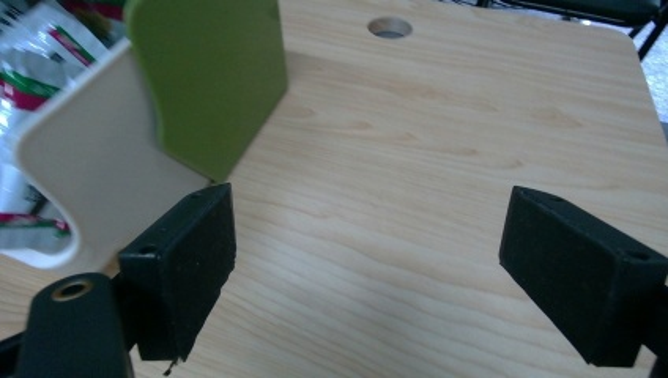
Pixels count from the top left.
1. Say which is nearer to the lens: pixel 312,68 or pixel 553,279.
Pixel 553,279.
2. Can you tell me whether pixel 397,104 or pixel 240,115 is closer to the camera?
Pixel 240,115.
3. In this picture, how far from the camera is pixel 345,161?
25.6 cm, roughly.
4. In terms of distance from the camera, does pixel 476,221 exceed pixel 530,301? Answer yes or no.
Yes
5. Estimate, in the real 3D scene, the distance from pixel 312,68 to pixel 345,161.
Approximately 12.6 cm.
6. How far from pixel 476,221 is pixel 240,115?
I'd say 17.6 cm.
